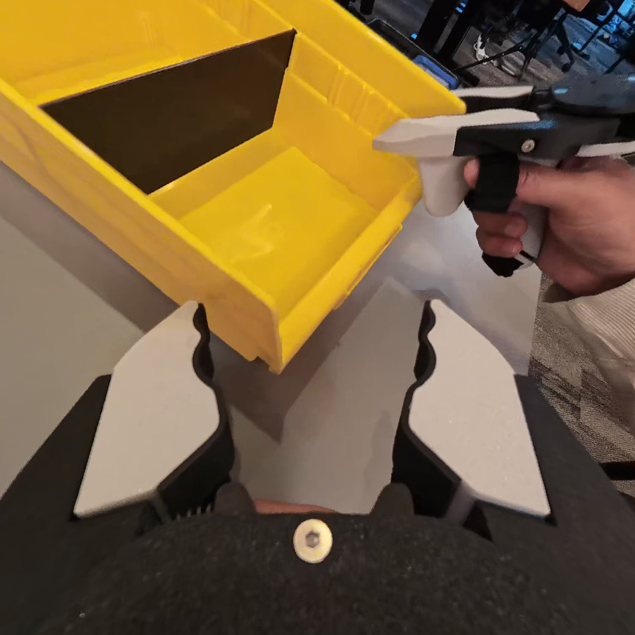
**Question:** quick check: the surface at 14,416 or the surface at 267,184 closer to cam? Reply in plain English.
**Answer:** Pretty sure it's the surface at 14,416.

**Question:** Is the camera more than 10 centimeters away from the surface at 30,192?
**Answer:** Yes

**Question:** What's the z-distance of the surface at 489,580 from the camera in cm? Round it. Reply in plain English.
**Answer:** That's 4 centimeters.

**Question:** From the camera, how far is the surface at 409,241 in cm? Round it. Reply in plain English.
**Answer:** The camera is 29 centimeters from the surface at 409,241.

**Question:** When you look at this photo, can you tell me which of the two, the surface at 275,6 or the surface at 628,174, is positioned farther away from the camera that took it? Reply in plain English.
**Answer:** The surface at 275,6 is further away.

